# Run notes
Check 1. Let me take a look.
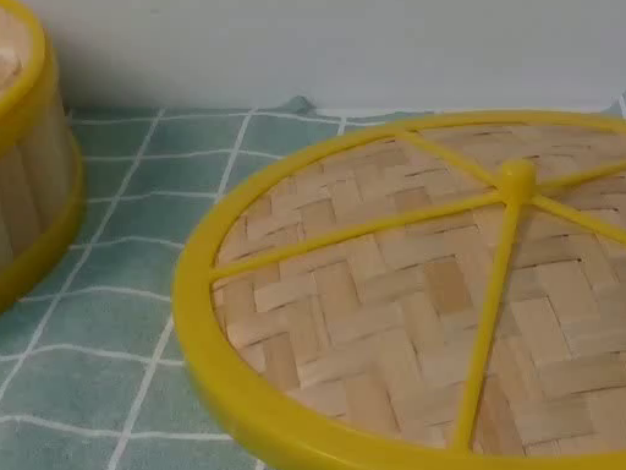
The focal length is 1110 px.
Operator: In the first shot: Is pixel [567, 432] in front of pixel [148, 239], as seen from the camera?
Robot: Yes.
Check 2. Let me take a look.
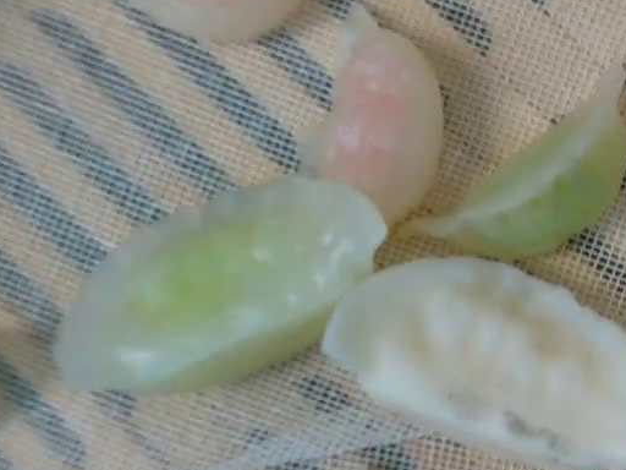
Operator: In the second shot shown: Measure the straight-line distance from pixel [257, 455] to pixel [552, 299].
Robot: 0.061 m.
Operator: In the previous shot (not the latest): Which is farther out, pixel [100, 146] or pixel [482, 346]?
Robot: Pixel [100, 146].
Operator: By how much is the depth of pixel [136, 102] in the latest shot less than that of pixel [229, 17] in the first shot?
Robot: 0.332 m.
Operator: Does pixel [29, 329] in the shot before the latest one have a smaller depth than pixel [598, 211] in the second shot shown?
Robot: No.
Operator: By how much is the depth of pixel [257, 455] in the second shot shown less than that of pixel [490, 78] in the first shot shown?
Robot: 0.350 m.
